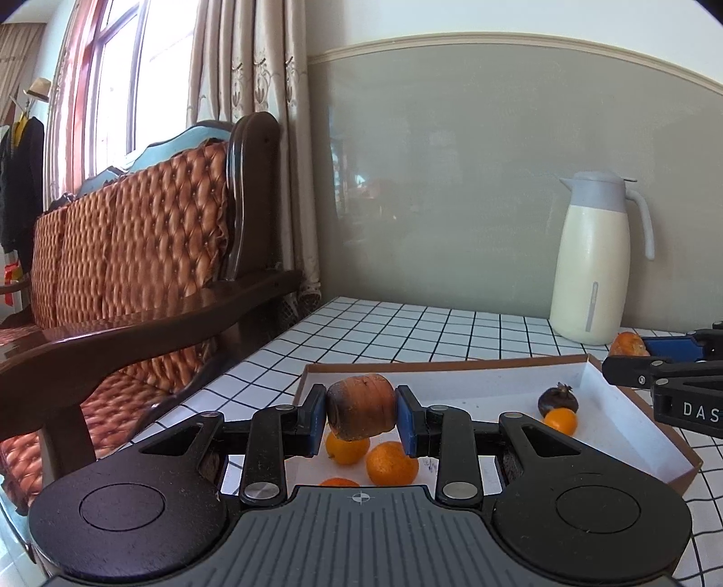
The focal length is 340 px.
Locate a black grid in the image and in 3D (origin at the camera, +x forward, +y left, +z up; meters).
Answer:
(407, 329), at (0.563, -0.077, -0.029)

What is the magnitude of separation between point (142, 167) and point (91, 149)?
1.128 meters

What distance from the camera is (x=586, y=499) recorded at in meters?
0.050

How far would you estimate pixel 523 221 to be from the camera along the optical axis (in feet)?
1.921

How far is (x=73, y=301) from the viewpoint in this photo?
0.864 meters

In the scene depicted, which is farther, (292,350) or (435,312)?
(435,312)

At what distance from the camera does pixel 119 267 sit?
730 millimetres

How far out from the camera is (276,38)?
56.6 cm

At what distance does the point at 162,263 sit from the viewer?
2.115 feet

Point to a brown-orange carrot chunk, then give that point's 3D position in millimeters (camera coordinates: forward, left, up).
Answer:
(359, 405), at (129, 1, -36)

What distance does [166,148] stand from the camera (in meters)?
0.696

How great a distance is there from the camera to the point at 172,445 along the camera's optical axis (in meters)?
0.076

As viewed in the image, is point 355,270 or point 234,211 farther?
point 355,270

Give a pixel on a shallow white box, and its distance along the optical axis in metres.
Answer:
(605, 392), 0.303 metres

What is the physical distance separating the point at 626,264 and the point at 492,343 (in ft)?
0.889

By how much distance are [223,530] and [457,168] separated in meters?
0.676

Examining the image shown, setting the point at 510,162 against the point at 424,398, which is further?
the point at 510,162

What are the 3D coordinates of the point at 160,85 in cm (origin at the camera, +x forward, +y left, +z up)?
(93.9, 80.0, 90.3)

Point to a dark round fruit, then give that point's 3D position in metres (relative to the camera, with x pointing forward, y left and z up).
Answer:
(558, 398), at (0.299, -0.202, -0.089)

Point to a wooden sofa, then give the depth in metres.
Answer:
(135, 253), 0.694 metres

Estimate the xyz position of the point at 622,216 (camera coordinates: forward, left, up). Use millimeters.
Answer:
(403, -412, 152)

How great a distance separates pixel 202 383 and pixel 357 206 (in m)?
0.473
